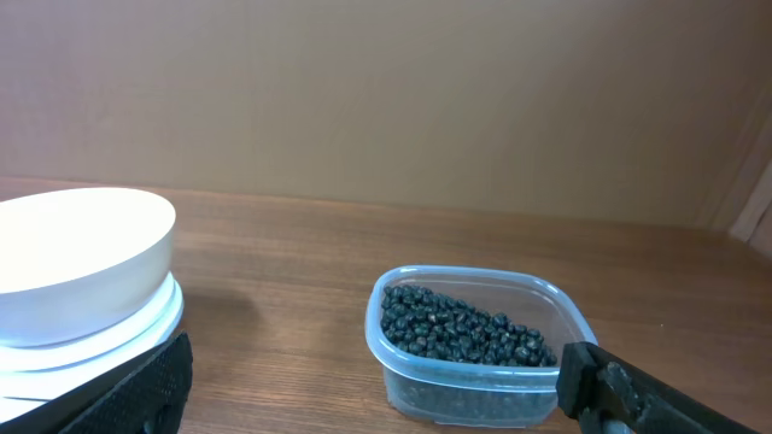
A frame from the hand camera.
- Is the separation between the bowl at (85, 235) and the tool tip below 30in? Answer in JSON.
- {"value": true}
